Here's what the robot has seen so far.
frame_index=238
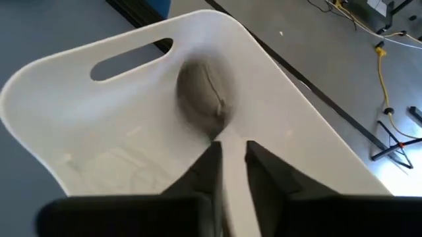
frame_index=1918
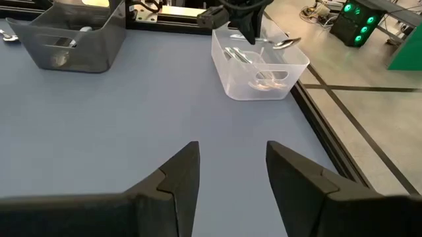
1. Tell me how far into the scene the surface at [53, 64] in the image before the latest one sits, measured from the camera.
0.3 feet
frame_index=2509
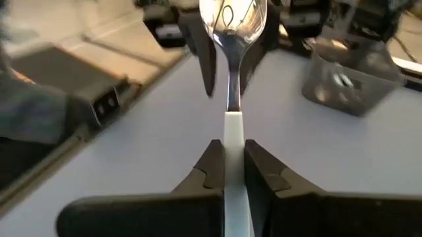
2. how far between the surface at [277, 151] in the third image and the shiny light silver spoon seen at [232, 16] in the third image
0.8 feet
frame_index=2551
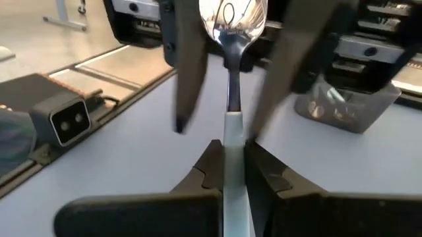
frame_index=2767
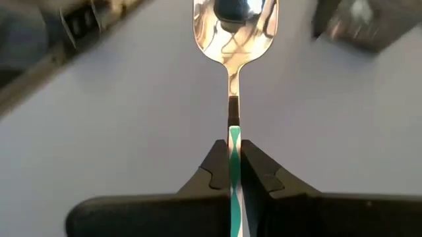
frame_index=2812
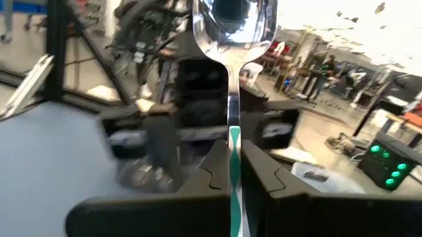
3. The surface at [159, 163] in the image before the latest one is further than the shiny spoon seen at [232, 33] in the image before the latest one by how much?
0.3 feet
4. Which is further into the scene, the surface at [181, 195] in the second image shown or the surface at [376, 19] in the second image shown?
the surface at [376, 19] in the second image shown
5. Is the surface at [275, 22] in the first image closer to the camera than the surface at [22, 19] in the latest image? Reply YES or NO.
YES
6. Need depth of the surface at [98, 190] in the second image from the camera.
0.8 feet
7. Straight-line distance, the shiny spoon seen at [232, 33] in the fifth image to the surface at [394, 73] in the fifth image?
1.2 feet
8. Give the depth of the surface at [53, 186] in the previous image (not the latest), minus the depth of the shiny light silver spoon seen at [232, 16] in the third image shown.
0.2 feet
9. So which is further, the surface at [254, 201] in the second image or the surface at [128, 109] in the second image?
the surface at [128, 109] in the second image
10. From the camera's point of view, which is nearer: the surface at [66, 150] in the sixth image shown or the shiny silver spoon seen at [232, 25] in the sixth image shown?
the shiny silver spoon seen at [232, 25] in the sixth image shown
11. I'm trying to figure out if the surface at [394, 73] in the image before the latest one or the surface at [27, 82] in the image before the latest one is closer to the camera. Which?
the surface at [27, 82] in the image before the latest one
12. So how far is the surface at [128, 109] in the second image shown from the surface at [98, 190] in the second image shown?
0.4 feet
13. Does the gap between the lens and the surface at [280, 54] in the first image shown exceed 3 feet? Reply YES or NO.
YES
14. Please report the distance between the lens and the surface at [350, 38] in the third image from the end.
0.4 feet
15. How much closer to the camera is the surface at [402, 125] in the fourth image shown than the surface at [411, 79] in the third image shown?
0.3 feet
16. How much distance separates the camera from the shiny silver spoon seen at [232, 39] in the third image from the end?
0.4 feet
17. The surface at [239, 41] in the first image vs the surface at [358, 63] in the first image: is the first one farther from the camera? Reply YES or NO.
NO
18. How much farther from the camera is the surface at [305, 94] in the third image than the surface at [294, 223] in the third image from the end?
1.2 feet
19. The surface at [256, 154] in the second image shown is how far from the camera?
1.0 feet
